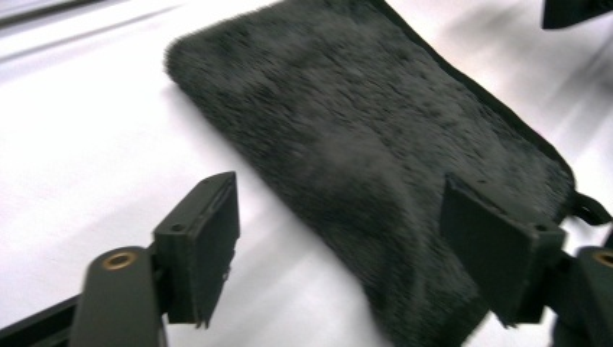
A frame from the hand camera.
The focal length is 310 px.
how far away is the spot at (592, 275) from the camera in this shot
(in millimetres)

58

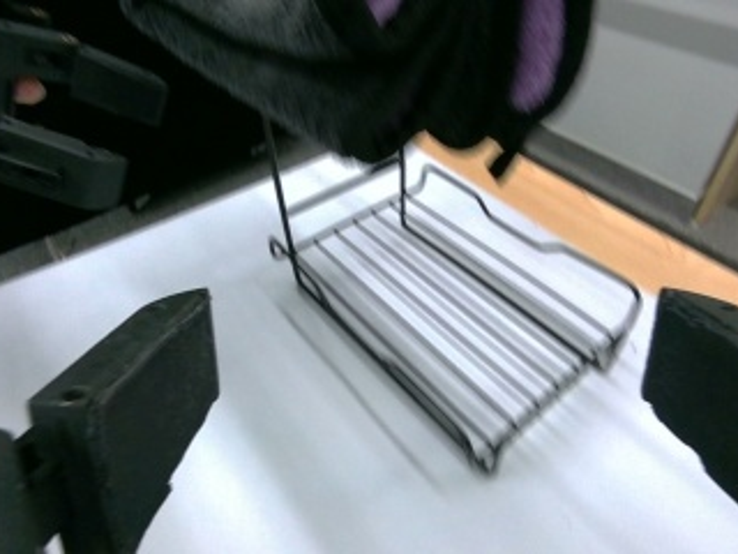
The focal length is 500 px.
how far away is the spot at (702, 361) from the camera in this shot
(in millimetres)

78

